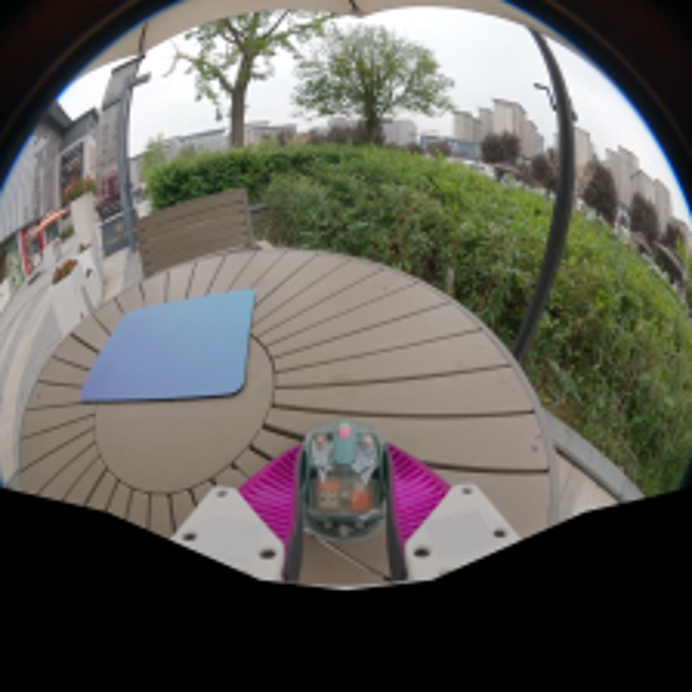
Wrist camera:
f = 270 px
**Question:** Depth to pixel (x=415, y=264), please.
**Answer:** 172.5 cm

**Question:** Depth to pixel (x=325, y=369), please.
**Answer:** 28.5 cm

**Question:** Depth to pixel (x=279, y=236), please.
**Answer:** 251.2 cm

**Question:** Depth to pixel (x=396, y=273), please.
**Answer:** 46.8 cm

